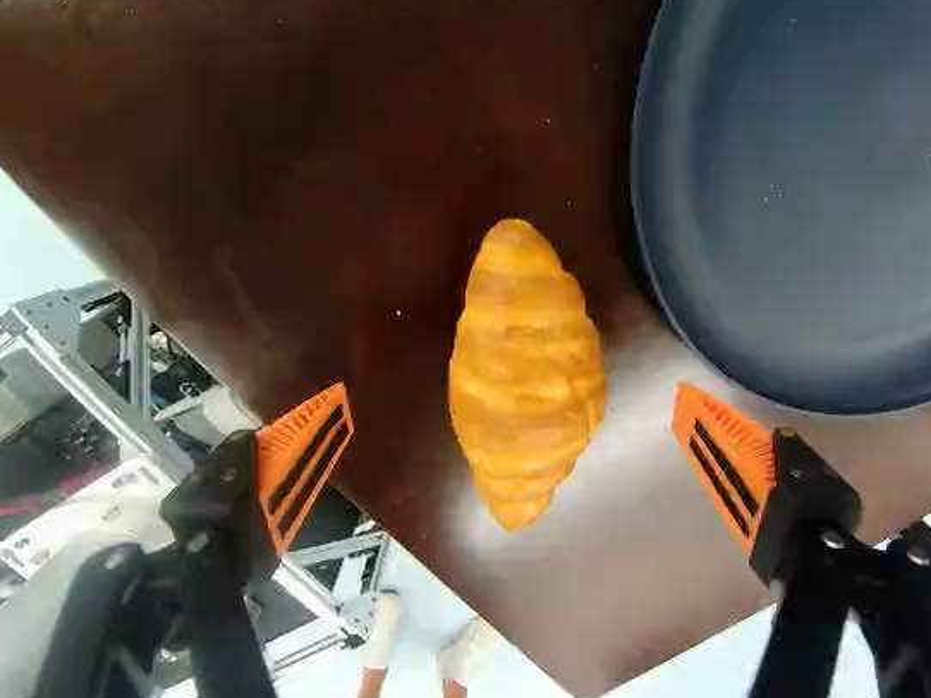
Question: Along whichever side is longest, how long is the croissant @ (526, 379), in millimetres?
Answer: 138 millimetres, roughly.

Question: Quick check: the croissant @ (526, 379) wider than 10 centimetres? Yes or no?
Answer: No

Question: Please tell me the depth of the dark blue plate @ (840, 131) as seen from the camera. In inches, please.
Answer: Around 6.9 inches.

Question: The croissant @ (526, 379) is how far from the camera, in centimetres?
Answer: About 15.6 centimetres.

